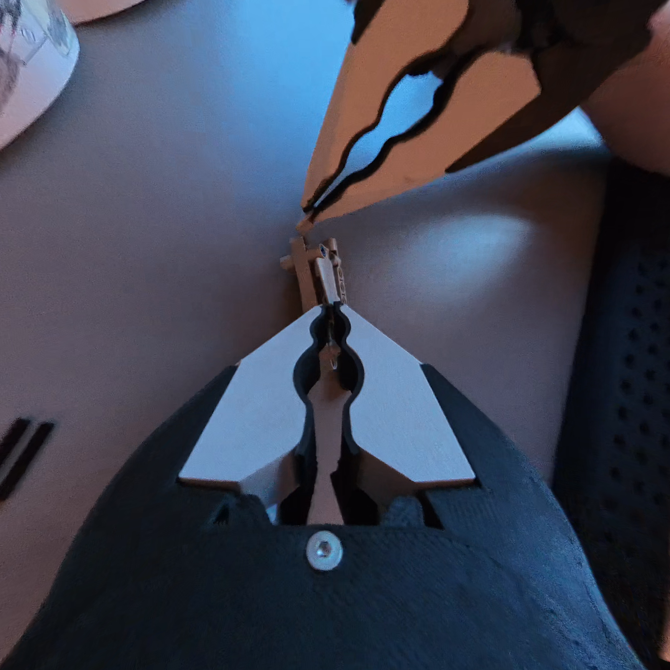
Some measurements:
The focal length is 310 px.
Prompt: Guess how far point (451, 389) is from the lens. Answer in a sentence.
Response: Along the camera's viewing axis, point (451, 389) is 87 mm out.

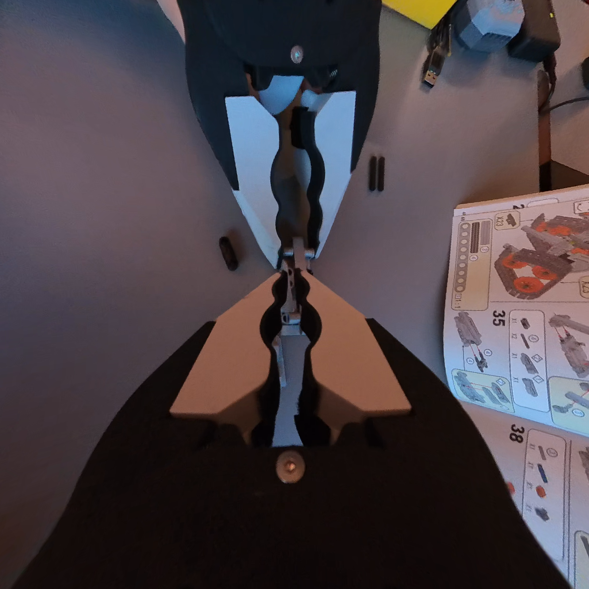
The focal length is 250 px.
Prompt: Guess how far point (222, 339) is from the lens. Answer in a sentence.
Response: Along the camera's viewing axis, point (222, 339) is 87 mm out.

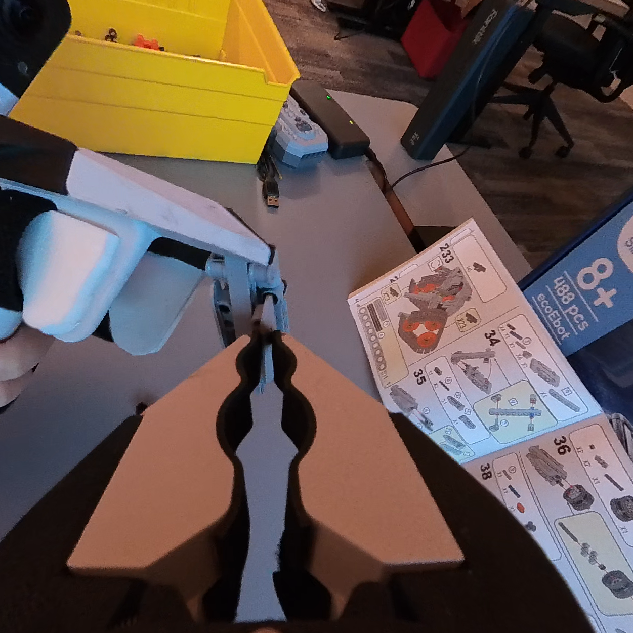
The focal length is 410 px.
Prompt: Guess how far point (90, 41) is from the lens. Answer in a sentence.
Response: Along the camera's viewing axis, point (90, 41) is 318 mm out.

